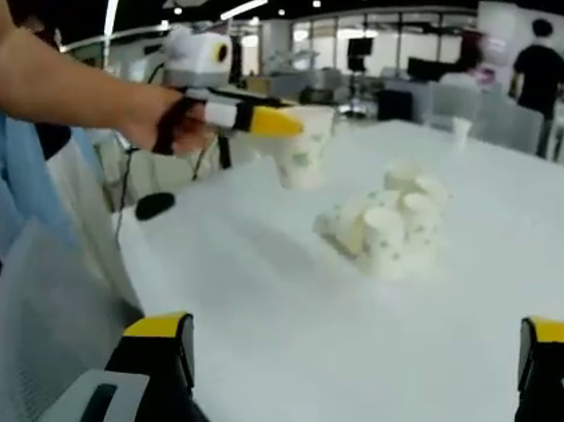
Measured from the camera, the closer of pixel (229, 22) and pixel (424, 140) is pixel (229, 22).
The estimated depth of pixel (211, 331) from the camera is 313 mm.
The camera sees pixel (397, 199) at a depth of 416 mm.
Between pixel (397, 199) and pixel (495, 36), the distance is 2998 mm.
